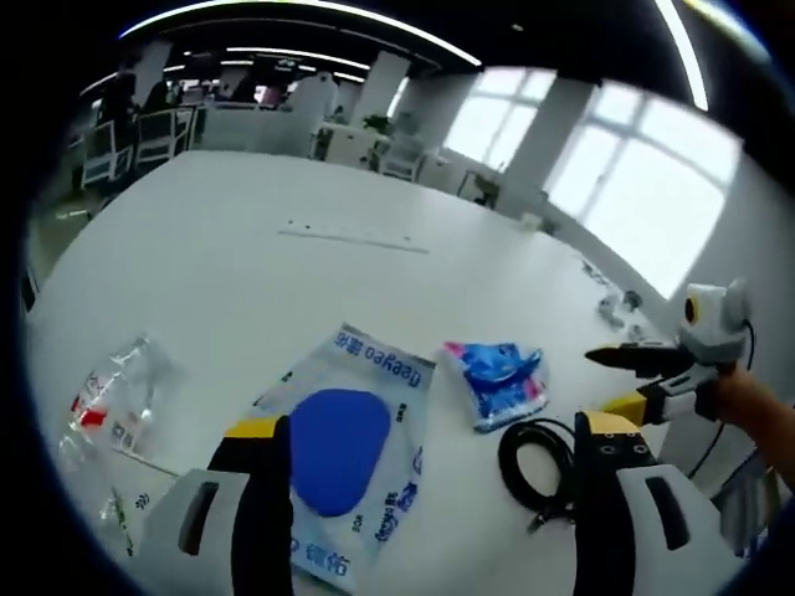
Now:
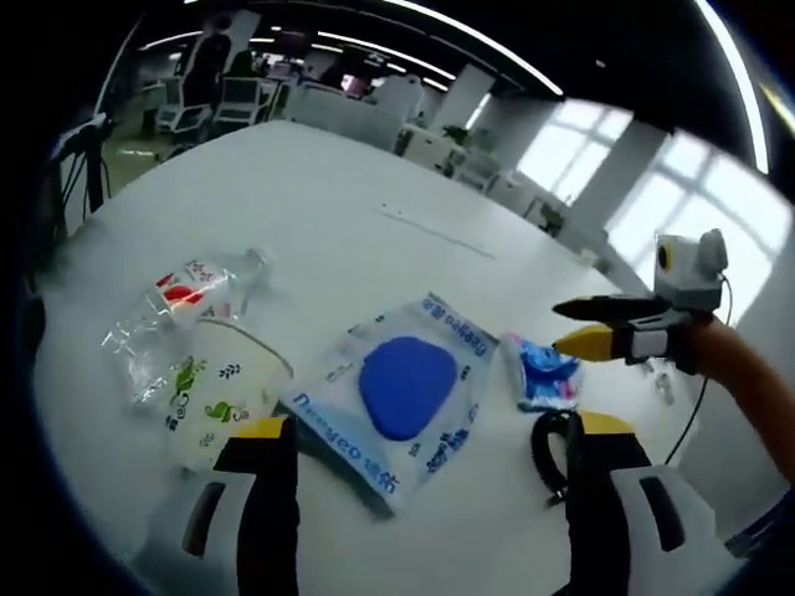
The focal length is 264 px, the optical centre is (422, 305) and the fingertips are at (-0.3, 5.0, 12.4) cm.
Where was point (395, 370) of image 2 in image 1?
[317, 435]
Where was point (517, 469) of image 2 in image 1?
[484, 504]
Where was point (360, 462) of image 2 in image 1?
[301, 554]
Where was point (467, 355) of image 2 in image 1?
[400, 391]
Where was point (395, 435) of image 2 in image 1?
[333, 511]
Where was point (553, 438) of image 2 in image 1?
[526, 452]
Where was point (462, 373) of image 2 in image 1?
[397, 414]
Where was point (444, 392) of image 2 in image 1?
[379, 445]
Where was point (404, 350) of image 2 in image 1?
[323, 407]
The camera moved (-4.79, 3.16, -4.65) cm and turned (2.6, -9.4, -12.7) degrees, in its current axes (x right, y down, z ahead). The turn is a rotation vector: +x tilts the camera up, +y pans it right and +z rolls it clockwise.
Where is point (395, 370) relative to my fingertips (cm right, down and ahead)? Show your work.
Match in image 1: (317, 435)
Lens distortion: too large to triangulate
Estimated depth ≈ 21.8 cm
Right of the camera ≈ -2.3 cm
Down from the camera ≈ 5.6 cm
From the fingertips = (right, down, depth) - fingertips = (-2.3, 5.6, 21.8) - (-0.3, 5.0, 12.4) = (-2.0, 0.6, 9.4) cm
Between the fingers? no
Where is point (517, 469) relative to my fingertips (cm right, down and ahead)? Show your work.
Match in image 1: (484, 504)
Lens distortion: too large to triangulate
Estimated depth ≈ 20.4 cm
Right of the camera ≈ 9.0 cm
Down from the camera ≈ 15.7 cm
From the fingertips = (right, down, depth) - fingertips = (9.0, 15.7, 20.4) - (-0.3, 5.0, 12.4) = (9.3, 10.7, 8.0) cm
Between the fingers? no
